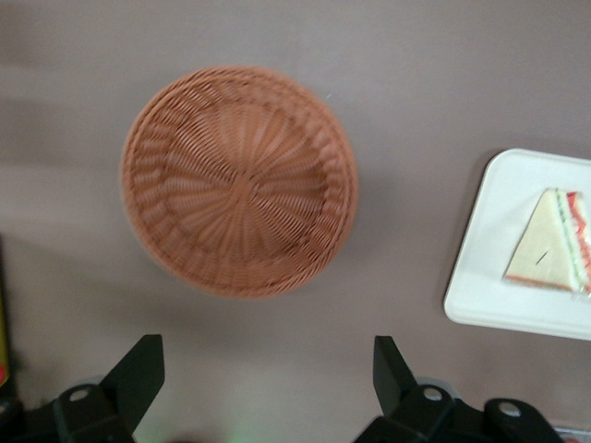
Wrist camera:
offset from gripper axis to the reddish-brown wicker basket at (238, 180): Left: 0.07 m, up: 0.06 m
